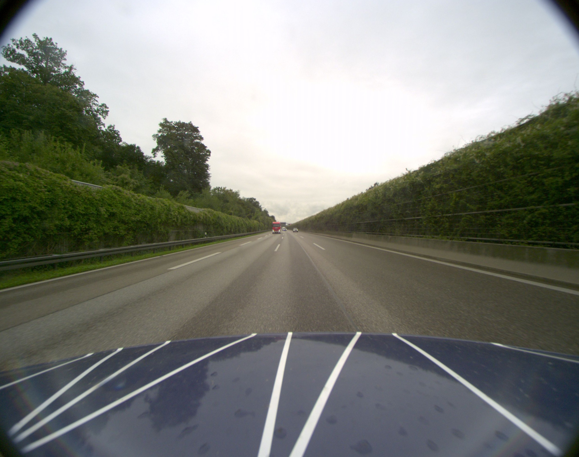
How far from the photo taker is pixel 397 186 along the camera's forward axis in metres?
13.1

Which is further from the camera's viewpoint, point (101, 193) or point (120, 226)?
point (120, 226)

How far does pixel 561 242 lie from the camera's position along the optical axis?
524 cm

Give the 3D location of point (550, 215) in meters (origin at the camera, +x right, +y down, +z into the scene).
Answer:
(7.04, -0.42, 5.52)

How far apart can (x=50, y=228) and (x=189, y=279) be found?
25.7ft

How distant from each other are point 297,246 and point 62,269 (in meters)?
14.3

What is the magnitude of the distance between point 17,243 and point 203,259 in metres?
7.04

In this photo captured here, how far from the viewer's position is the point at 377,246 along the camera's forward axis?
1467cm

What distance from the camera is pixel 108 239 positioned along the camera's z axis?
1266 cm

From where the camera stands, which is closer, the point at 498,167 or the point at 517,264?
the point at 517,264

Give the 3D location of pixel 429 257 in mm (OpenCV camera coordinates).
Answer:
(6259, 1199, 9158)

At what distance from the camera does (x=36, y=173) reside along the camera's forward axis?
29.7 ft

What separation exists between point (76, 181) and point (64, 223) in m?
2.95

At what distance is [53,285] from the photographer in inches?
273

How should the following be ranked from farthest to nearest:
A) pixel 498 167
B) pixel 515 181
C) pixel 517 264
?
pixel 498 167, pixel 515 181, pixel 517 264

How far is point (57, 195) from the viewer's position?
9.30m

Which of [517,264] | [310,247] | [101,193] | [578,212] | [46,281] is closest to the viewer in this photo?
[578,212]

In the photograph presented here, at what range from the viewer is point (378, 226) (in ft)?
54.3

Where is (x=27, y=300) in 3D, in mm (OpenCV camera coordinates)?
(-6978, 1846, 5394)

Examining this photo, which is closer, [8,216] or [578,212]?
[578,212]

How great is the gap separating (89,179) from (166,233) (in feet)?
23.5

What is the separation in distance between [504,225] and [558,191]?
1524 millimetres

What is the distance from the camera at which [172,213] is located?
1811 cm
